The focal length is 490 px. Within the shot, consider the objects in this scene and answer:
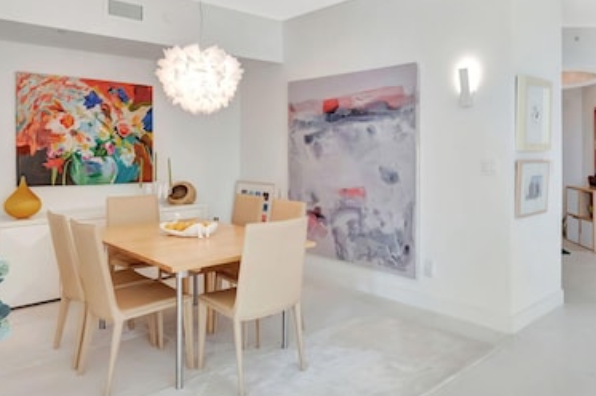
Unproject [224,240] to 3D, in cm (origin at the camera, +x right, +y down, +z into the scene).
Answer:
(-45, 26, 325)

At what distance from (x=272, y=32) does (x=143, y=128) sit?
1.65 metres

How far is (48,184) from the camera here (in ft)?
15.6

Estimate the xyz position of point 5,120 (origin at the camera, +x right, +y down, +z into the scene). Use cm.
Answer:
(-247, -68, 454)

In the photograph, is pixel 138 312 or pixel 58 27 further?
pixel 58 27

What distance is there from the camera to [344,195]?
450cm

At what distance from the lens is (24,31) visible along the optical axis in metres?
4.08

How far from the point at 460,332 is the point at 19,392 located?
2633mm

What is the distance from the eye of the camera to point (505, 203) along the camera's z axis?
327 cm

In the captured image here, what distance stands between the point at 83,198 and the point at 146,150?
732 mm

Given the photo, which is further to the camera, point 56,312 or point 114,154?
point 114,154

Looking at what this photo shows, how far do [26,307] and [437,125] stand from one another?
143 inches

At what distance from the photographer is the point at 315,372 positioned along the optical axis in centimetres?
288

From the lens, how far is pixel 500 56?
3201mm

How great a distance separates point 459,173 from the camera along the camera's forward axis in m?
3.56

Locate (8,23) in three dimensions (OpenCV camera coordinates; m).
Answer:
(-2.07, -1.29, 3.81)

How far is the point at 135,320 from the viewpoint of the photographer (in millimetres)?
3890

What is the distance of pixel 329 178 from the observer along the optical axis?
15.2 ft

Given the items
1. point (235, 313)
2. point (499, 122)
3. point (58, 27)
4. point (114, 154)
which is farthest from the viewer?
point (114, 154)

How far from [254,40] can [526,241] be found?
3.25 metres

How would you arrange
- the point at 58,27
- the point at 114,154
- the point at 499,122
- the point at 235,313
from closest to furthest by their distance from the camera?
the point at 235,313
the point at 499,122
the point at 58,27
the point at 114,154

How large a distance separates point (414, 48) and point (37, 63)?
333 cm

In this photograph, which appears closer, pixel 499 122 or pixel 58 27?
pixel 499 122
